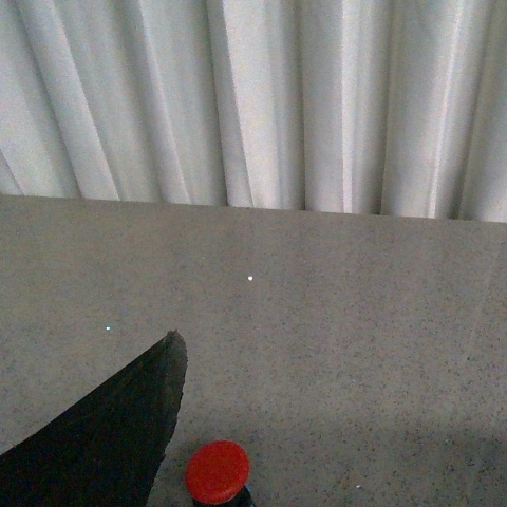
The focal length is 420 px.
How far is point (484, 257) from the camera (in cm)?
60.0
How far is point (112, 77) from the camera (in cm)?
63.3
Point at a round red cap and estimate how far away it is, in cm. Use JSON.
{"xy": [218, 471], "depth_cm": 25.0}
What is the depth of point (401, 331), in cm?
46.0
